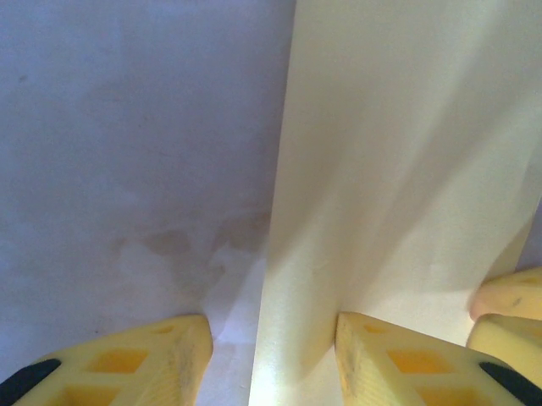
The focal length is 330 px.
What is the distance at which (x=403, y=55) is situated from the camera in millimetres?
79

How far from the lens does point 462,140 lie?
0.09 m

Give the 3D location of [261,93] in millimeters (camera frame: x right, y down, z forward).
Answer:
(-1, -24, 72)

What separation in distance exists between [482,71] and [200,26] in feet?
0.24

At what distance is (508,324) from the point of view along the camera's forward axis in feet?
0.29

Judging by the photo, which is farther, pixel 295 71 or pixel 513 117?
pixel 513 117

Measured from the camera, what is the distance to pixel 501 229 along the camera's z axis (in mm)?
108

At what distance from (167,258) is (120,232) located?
0.041ft

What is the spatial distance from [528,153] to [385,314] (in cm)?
6.5

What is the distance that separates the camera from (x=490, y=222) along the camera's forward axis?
0.346 feet

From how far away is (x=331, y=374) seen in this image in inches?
4.31

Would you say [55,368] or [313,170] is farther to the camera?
[313,170]

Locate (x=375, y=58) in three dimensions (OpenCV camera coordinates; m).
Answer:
(0.026, -0.034, 0.077)

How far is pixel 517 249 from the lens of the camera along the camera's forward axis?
0.11 m

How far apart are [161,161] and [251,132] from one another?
2.1cm

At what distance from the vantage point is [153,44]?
6.4 cm

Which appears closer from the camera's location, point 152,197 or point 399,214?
point 152,197

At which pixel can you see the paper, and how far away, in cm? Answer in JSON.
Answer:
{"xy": [398, 169], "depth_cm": 8.9}
